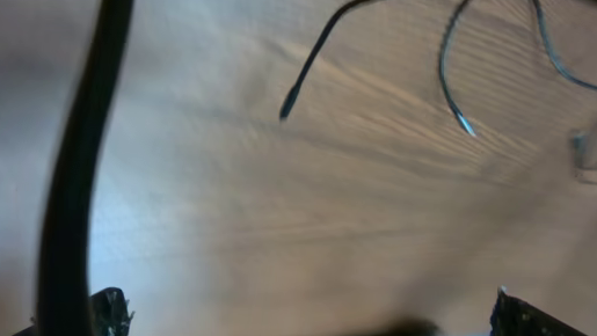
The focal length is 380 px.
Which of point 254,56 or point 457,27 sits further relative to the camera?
point 457,27

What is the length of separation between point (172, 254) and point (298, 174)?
0.14 metres

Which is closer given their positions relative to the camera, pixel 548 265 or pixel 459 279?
pixel 459 279

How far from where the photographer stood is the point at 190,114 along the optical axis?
0.31 meters

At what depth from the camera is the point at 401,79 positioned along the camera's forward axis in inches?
15.35

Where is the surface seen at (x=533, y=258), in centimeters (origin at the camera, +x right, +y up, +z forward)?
(49.6, -19.2, 76.2)

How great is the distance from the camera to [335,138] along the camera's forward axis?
384mm

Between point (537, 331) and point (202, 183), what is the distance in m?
0.30

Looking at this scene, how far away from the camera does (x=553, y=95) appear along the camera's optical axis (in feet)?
1.74

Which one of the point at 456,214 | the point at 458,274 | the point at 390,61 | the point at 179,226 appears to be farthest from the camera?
the point at 458,274

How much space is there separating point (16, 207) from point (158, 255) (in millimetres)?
116

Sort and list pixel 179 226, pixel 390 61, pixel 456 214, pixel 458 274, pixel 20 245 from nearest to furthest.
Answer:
pixel 20 245
pixel 179 226
pixel 390 61
pixel 456 214
pixel 458 274

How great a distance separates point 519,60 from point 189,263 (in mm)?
458

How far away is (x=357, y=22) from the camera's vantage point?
339 millimetres

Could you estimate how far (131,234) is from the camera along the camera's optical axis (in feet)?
1.09

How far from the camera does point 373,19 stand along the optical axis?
0.34 meters

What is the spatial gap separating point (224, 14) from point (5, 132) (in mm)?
169

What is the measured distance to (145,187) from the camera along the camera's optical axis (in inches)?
12.52

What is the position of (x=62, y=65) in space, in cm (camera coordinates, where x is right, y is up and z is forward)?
(-15.6, 6.8, 25.6)

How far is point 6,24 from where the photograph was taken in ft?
0.77

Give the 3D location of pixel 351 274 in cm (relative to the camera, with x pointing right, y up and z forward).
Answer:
(7.2, -14.2, 49.8)

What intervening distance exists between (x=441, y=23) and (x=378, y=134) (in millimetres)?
129

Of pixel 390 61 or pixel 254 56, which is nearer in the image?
pixel 254 56
